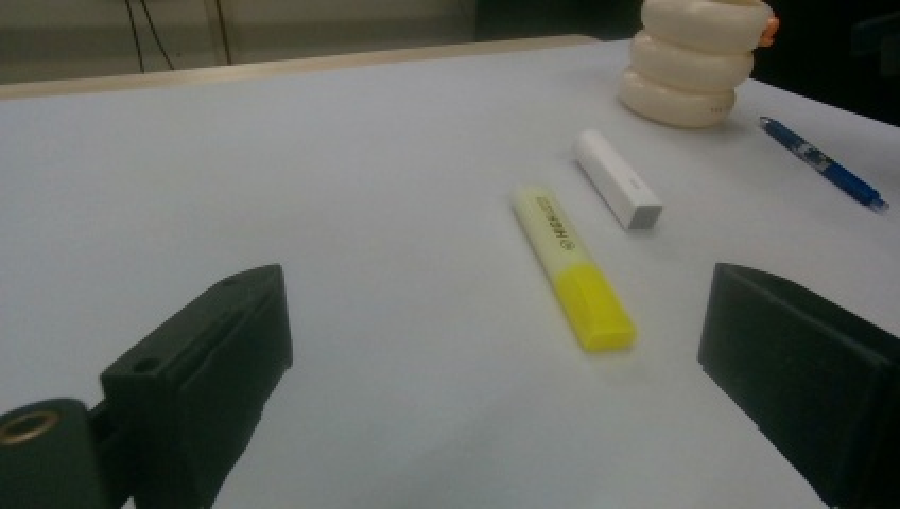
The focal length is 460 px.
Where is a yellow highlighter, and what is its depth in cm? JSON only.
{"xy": [595, 312], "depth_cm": 19.9}
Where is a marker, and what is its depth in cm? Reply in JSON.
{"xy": [841, 177], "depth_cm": 34.5}
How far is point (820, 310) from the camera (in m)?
0.07
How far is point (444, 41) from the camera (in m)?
1.80
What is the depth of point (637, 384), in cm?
18.9
